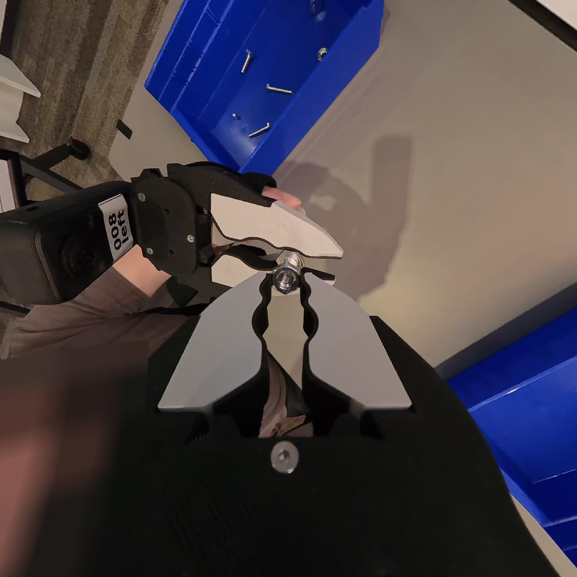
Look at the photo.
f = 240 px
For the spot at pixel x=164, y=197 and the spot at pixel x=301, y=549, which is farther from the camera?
the spot at pixel x=164, y=197
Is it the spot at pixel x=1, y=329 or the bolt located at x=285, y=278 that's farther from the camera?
the spot at pixel x=1, y=329
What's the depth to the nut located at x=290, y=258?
approximately 6.0 inches
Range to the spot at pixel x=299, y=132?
approximately 14.4 inches
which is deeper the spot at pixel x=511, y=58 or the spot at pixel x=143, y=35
the spot at pixel x=143, y=35
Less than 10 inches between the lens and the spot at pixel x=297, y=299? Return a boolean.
false
